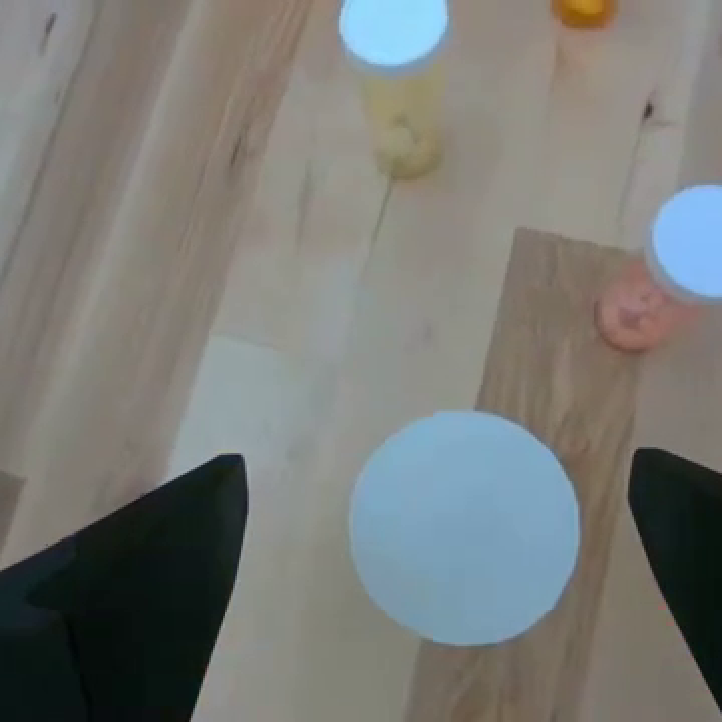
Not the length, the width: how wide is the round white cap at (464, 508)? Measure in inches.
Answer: 1.8 inches.
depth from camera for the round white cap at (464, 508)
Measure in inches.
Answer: 5.0 inches.
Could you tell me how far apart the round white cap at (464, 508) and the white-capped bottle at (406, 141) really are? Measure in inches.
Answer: 4.6 inches.
